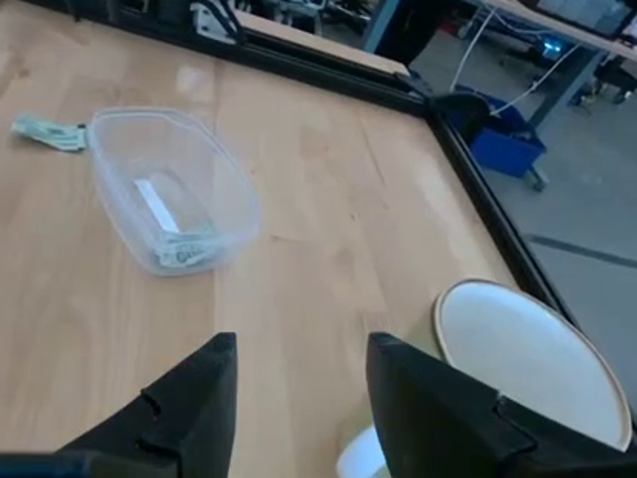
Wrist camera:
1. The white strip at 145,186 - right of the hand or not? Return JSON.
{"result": false}
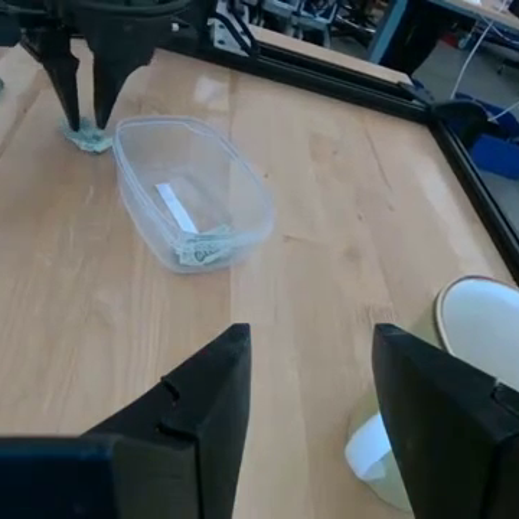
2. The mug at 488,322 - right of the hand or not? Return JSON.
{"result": true}
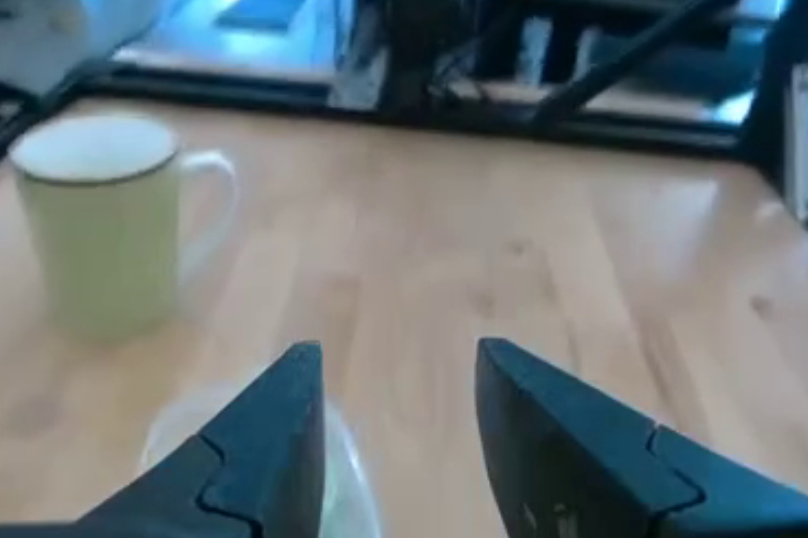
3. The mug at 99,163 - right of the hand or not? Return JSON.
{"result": false}
